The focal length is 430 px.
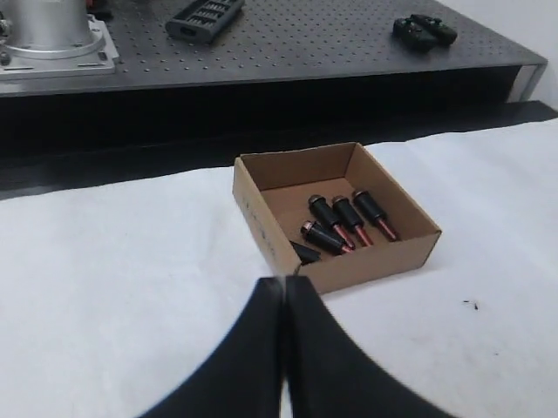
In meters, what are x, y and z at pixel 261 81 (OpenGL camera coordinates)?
(-0.016, 0.155, -0.586)

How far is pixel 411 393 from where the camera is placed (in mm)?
67

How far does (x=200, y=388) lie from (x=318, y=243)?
0.374 m

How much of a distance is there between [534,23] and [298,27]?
422 mm

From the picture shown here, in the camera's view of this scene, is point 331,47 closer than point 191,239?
No

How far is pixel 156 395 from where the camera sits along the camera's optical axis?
30.1 centimetres

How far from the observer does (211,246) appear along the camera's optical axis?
0.420 metres

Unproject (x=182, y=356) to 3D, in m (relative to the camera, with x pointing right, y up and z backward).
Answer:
(-0.069, -0.124, -0.327)

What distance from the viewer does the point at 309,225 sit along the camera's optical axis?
445mm

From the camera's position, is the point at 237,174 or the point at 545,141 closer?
the point at 237,174

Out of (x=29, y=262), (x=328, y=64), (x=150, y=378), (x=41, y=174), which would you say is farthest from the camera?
(x=328, y=64)

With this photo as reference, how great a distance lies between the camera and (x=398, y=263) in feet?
1.368

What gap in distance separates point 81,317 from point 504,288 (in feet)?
1.307

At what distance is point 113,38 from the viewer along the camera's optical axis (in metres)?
0.625

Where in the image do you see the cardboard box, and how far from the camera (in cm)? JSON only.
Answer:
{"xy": [375, 266], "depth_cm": 40.3}

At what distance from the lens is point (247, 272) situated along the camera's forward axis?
40.1 centimetres

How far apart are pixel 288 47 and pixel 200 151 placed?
0.271 metres

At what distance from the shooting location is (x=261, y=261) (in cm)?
41.4
